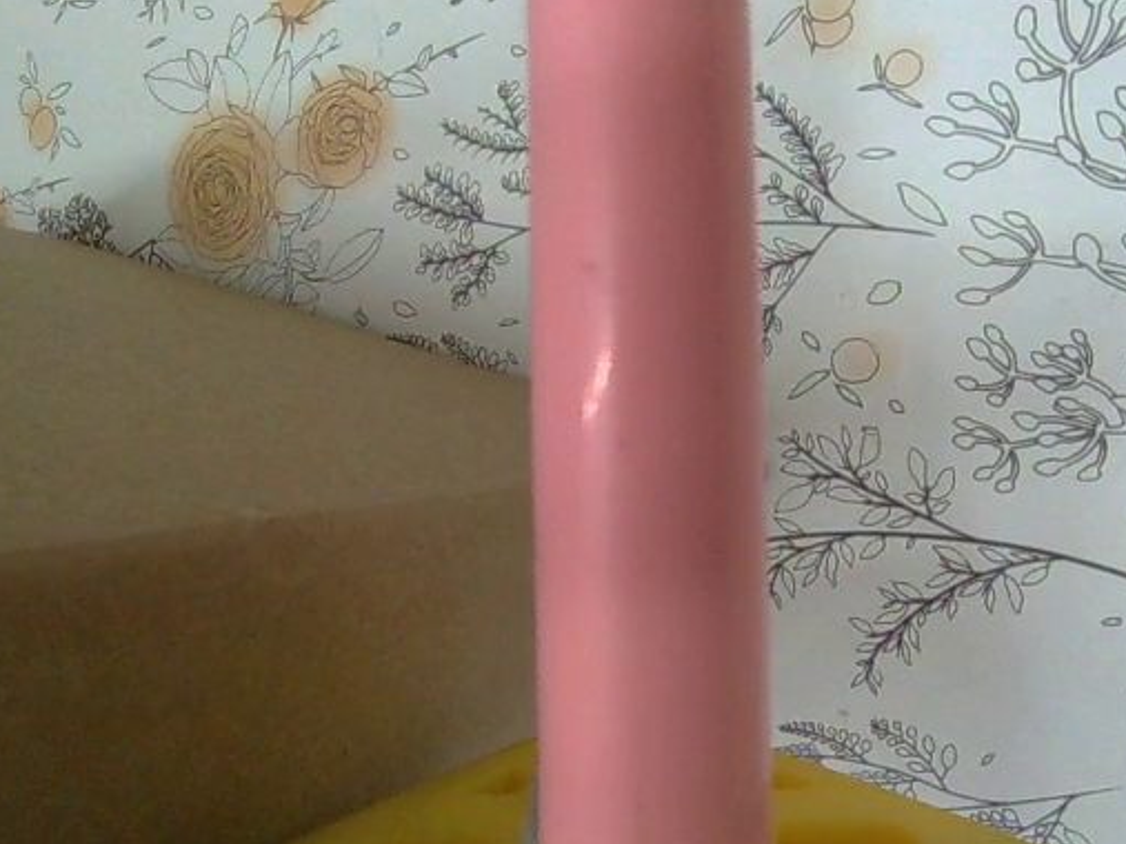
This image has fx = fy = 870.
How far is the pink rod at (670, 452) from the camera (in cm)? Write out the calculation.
Actual size ≈ 1.2 cm
Opposite edges: (534, 454), (760, 451)
Size in the image = √((760 - 534)² + (454 - 451)²) = 226 px
Depth = focal length × actual size / size in the image = 870 × 1.2 / 226 = 4.6 cm
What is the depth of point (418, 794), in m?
0.08
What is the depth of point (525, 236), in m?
0.20
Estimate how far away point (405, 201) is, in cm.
20.8
